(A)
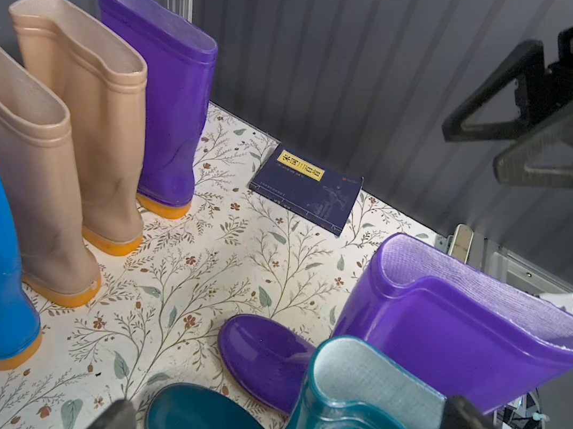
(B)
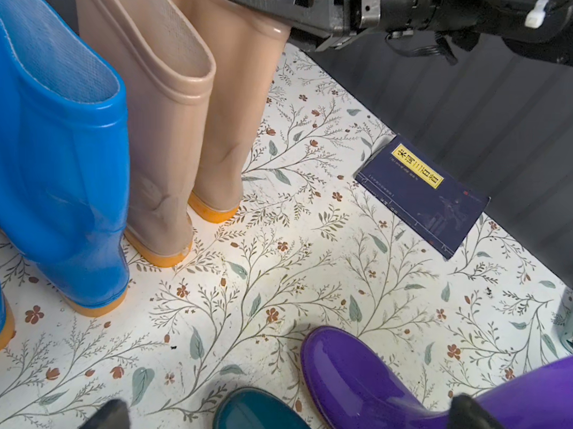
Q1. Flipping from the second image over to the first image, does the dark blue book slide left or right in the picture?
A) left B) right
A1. A) left

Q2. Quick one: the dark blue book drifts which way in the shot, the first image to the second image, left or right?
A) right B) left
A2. A) right

